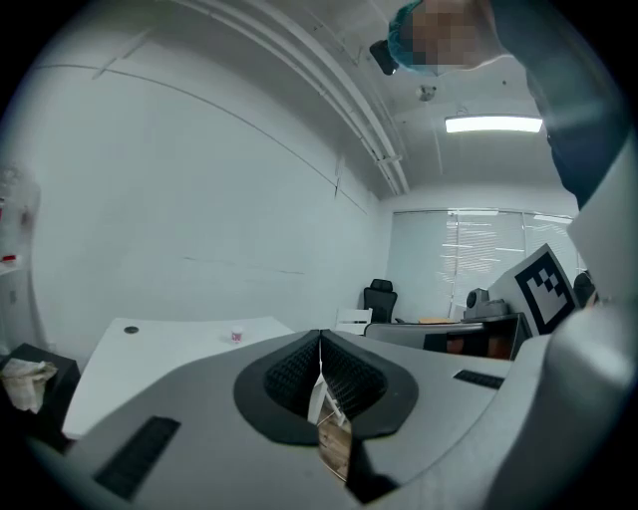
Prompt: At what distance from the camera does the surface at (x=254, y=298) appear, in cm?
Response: 106 cm

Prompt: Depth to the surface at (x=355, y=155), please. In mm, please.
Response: 1925 mm

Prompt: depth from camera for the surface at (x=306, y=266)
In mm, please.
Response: 1422 mm

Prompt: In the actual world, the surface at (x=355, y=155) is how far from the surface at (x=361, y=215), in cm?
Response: 90 cm

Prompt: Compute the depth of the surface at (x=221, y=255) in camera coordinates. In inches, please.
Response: 34 in

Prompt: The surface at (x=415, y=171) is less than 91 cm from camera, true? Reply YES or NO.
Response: NO

